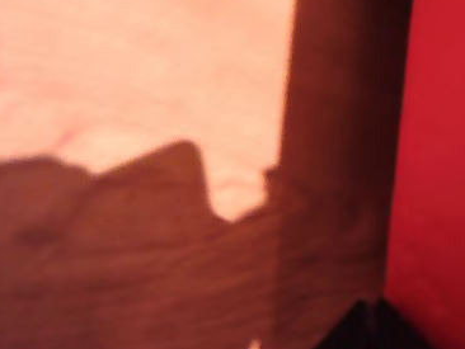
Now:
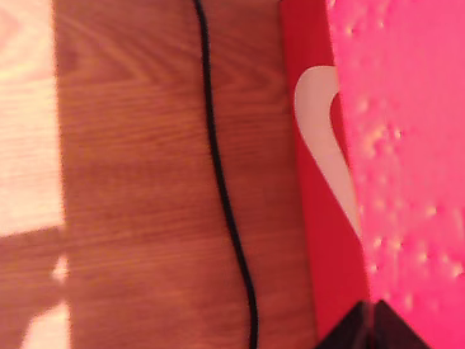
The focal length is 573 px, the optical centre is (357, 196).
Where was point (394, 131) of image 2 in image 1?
moved
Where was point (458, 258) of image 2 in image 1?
moved
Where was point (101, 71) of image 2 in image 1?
out of view
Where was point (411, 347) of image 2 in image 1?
on the gripper
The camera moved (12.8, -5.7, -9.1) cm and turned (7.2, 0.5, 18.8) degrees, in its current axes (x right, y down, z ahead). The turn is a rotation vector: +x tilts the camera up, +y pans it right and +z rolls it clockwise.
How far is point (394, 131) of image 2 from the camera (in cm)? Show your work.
Match in image 1: it moved, so can't triangulate
Depth by eye ≈ 13.4 cm
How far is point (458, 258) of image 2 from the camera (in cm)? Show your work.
Match in image 1: it moved, so can't triangulate
Depth by eye ≈ 12.7 cm
